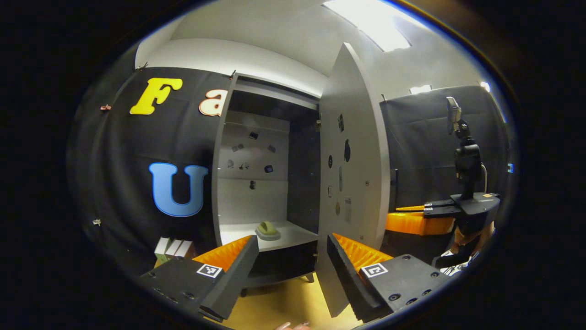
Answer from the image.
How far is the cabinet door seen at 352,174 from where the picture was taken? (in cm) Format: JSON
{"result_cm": 30.3}
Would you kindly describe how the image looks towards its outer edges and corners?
The view is a curved fisheye image that fades to black at the edges and corners.
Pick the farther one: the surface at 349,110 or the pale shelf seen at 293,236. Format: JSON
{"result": "pale shelf seen at 293,236"}
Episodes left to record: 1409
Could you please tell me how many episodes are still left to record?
There are 1409 episodes left to record.
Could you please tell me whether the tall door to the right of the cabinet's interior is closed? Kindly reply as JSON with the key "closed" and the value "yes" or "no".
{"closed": "no"}
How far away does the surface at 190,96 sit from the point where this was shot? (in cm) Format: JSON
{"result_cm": 62.0}
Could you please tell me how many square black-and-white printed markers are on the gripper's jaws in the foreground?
There are two square printed markers on the gripper's jaws.
